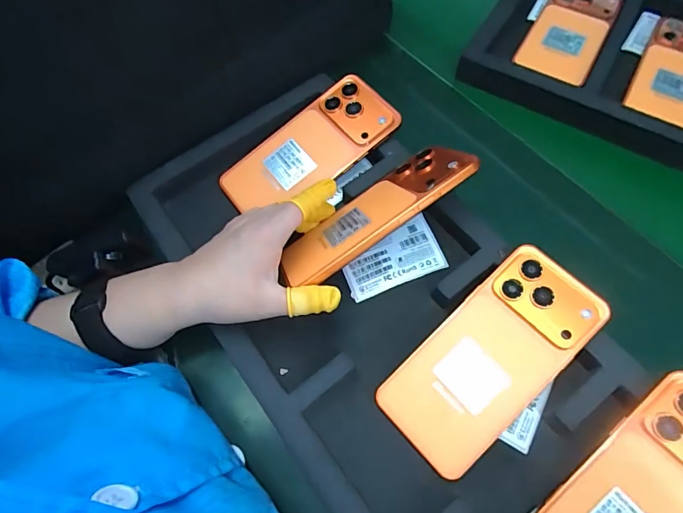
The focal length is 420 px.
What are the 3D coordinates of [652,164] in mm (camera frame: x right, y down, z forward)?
(302, -90, 407)

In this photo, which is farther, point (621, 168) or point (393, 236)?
point (621, 168)

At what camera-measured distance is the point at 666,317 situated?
335 millimetres

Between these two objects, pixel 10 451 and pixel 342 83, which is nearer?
pixel 10 451

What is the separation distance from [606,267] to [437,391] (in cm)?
19.0

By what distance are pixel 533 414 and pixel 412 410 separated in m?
0.086

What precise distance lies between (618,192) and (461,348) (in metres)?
0.295

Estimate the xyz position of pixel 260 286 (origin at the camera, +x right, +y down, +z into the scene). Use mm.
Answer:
(-55, 20, 283)

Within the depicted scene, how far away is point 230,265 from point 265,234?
3.2 centimetres

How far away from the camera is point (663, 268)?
13.40 inches

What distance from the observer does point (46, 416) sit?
8.18 inches

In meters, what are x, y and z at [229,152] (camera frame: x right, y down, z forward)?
(-0.104, -0.096, 0.387)

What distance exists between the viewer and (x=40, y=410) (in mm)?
208

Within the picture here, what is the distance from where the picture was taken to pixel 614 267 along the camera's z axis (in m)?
0.354

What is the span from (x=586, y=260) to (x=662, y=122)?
6.36 inches

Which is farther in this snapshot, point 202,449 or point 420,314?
point 420,314

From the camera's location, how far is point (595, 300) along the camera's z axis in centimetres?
29.1

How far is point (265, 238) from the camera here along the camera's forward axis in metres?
0.293

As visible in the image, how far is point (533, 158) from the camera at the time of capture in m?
0.408

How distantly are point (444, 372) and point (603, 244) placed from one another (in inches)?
7.55

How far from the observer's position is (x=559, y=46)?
17.76 inches

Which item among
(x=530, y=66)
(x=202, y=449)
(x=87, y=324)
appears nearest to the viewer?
(x=202, y=449)

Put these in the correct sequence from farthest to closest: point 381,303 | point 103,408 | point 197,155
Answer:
point 197,155, point 381,303, point 103,408
